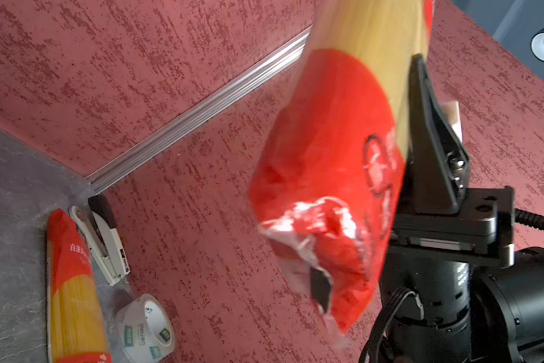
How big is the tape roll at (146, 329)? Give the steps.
Actual size ≈ 9.9 cm
Opposite edges: (128, 304), (161, 359)
Size in pixels = √((161 − 128)² + (359 − 304)²) = 64 px
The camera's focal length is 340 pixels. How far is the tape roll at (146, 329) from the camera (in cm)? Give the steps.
Depth = focal length × actual size ÷ size in pixels = 340 × 9.9 ÷ 64 = 52.6 cm
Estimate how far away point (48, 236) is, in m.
0.50
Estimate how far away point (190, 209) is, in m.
0.78
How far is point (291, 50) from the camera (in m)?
0.82
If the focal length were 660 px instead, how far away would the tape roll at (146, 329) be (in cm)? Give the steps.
Depth = focal length × actual size ÷ size in pixels = 660 × 9.9 ÷ 64 = 102.1 cm
